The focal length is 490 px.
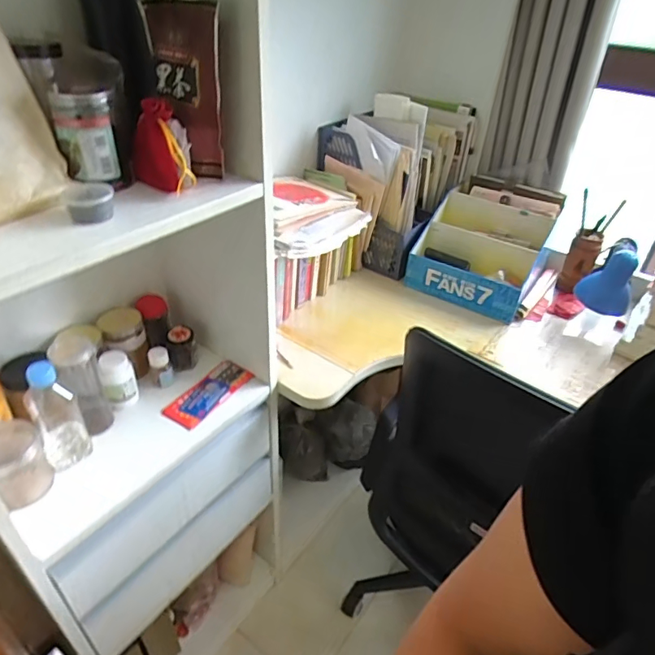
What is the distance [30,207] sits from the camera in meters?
0.538

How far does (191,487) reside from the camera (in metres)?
0.835

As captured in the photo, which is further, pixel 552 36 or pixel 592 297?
pixel 552 36

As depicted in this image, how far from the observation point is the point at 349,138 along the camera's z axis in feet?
3.571

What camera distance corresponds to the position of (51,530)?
760 millimetres

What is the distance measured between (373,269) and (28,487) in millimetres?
862

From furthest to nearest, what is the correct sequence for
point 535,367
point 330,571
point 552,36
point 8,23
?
point 552,36, point 330,571, point 535,367, point 8,23

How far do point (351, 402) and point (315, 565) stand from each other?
1.495 ft

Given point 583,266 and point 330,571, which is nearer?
point 583,266

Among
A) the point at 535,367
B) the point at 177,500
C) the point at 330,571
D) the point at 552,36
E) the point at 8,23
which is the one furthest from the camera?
the point at 552,36

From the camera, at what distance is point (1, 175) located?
0.527 meters

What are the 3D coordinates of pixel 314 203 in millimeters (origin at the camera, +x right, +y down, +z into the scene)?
(-26, -244, 962)

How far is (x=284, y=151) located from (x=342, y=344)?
0.621m

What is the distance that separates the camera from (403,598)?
4.153 ft

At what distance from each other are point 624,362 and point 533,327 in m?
0.190

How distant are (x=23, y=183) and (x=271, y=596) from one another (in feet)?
3.793

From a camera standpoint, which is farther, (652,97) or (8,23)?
(652,97)

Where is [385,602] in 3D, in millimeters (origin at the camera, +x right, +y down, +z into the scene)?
(151, 713, 1267)

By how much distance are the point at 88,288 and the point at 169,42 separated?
0.540 metres

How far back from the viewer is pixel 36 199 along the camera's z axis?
54.3cm

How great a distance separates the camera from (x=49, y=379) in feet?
2.173

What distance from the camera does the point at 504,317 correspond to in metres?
1.103

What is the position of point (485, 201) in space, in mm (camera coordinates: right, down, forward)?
(385, -307, 1190)
